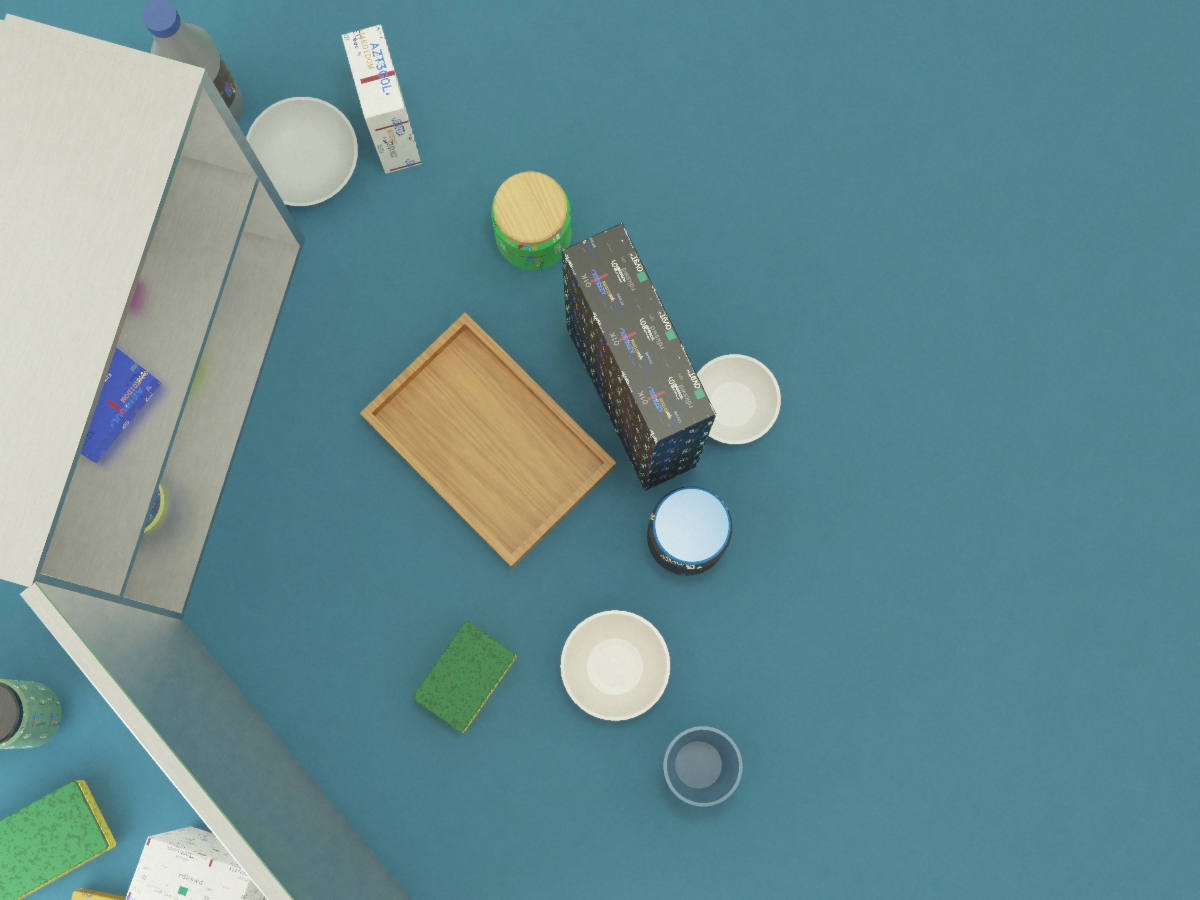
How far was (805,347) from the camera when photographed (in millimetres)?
1791

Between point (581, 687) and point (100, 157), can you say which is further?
point (581, 687)

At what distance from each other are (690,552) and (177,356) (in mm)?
487

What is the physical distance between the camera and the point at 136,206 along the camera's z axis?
4.349ft

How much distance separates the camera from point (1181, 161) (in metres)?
1.821

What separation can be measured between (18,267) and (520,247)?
534mm

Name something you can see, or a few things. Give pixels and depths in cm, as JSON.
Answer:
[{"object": "box", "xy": [381, 98], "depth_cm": 165.4}, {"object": "sponge", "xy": [464, 676], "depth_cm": 171.2}]

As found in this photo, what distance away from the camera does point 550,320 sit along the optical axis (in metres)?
1.794

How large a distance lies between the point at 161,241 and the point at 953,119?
2.601ft

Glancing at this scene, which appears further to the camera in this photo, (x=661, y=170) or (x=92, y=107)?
(x=661, y=170)

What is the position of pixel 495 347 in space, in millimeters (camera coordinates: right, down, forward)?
(-101, -99, 1766)

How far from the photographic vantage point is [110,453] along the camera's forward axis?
5.018 ft

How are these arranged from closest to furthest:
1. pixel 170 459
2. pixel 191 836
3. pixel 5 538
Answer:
1. pixel 5 538
2. pixel 191 836
3. pixel 170 459

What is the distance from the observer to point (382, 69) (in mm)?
1658

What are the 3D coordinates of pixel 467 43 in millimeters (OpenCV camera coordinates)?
(-134, -410, 1837)

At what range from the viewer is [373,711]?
5.694 ft

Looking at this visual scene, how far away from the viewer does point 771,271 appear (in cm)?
180.2

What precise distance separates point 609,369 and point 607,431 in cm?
22.3
